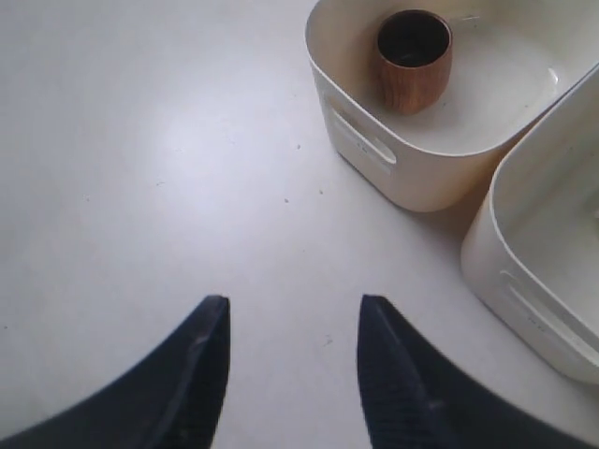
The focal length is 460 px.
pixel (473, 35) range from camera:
48.8 centimetres
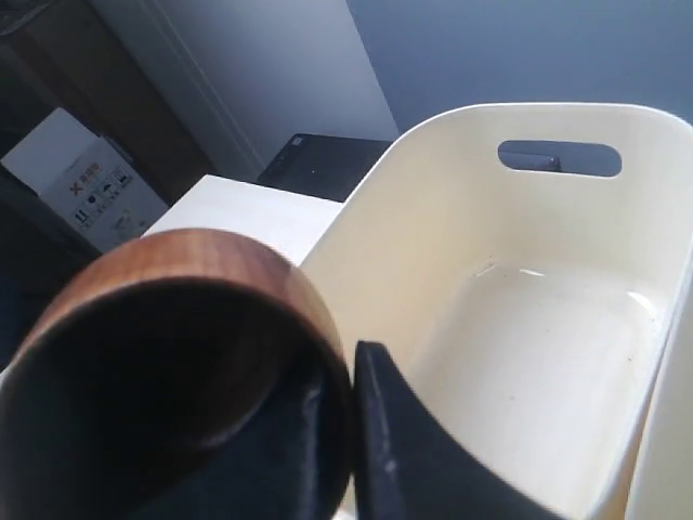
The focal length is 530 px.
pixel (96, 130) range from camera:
154.2 centimetres
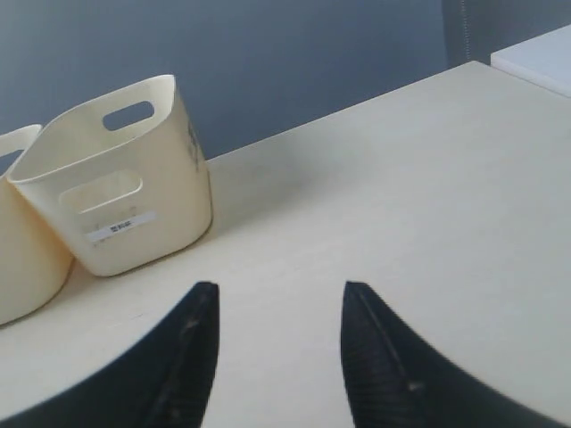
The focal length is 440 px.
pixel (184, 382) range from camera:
8.2 centimetres
